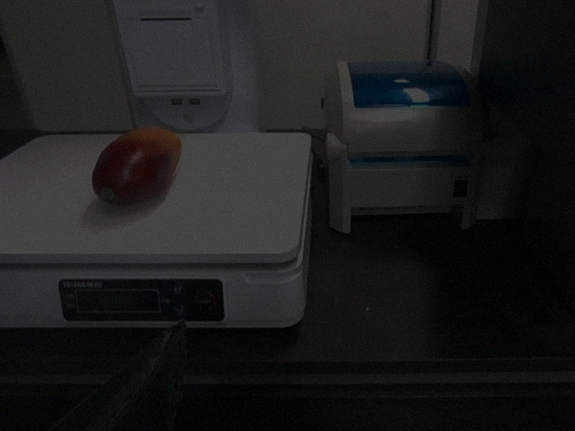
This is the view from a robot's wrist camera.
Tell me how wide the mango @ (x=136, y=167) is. around 3 in
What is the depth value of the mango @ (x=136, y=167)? around 16 in
